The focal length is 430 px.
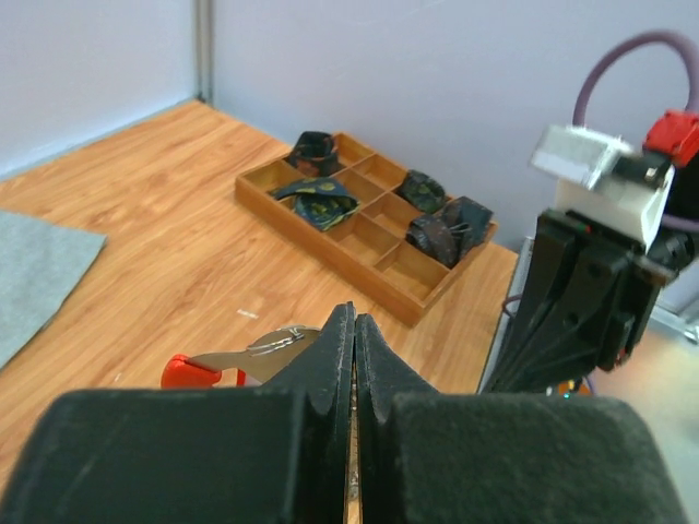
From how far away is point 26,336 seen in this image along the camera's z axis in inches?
17.16

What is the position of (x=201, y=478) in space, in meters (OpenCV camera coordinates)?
(-0.011, 0.015, 0.030)

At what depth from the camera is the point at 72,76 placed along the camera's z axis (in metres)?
0.645

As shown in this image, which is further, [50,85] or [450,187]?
[450,187]

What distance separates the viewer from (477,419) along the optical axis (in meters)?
0.033

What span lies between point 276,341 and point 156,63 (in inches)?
31.94

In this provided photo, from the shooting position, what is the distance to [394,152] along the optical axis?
805 millimetres

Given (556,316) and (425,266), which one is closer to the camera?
(556,316)

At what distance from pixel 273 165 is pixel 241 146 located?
0.427ft

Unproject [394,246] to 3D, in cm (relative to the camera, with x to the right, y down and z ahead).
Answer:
(5.7, -2.9, 63.2)

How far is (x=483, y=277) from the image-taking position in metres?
0.684

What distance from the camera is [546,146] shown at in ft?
0.736

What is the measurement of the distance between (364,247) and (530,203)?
31.5cm

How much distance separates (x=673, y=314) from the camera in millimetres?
728

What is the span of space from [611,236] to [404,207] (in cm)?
47.0

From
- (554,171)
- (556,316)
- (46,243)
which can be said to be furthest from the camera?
(46,243)

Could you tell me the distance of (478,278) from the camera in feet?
2.231

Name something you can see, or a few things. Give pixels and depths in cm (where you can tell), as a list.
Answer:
- wooden table [165,209]: 62.9 cm
- compartmented wooden tray [329,261]: 61.0 cm
- keyring [194,372]
- grey cloth [38,274]: 48.7 cm
